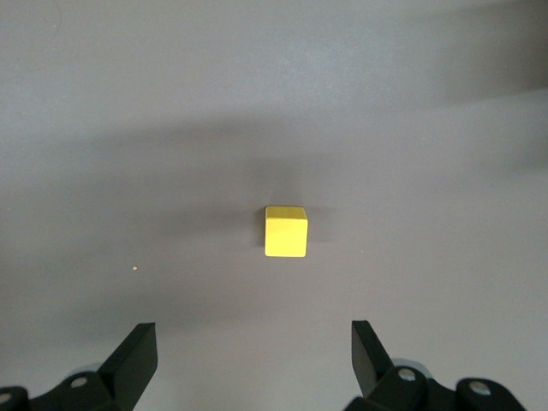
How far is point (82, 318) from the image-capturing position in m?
0.473

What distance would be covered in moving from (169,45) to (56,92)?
0.473 feet

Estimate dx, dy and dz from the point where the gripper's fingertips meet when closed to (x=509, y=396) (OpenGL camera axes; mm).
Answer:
(77, 6, 71)

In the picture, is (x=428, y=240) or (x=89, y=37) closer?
(x=89, y=37)

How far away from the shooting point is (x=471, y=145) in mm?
415

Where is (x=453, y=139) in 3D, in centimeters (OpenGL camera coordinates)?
(22.2, 8.5, -41.2)

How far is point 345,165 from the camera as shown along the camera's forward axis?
419 millimetres

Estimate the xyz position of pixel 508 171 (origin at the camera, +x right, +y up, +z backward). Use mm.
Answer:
(301, 46, -426)

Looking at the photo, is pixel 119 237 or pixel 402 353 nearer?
pixel 119 237

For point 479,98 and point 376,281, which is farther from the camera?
point 376,281

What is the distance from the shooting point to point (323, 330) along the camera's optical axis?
1.604 feet

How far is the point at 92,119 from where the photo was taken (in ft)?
1.295

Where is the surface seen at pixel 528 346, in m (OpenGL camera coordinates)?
(0.390, -0.216, -0.507)

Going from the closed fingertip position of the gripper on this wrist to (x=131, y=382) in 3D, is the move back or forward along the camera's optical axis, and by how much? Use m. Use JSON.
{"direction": "back", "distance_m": 0.040}

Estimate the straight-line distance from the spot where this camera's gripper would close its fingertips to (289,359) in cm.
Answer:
38.1

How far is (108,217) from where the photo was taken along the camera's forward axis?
0.431 m

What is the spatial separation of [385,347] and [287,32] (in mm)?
457

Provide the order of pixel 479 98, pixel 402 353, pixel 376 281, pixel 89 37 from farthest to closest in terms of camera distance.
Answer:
pixel 402 353 → pixel 376 281 → pixel 479 98 → pixel 89 37

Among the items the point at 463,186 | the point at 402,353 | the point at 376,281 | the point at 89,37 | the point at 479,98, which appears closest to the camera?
the point at 89,37

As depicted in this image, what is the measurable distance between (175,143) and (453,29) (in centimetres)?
35.1

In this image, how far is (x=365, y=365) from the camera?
4.93 inches

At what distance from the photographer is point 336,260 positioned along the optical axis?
457 mm

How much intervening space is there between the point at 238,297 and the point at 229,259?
0.060m

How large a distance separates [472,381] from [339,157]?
1.108ft

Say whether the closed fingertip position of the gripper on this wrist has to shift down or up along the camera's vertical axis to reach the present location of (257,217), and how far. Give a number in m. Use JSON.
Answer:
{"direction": "up", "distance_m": 0.046}

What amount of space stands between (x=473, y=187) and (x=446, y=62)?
0.161m

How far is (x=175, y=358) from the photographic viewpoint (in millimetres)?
497
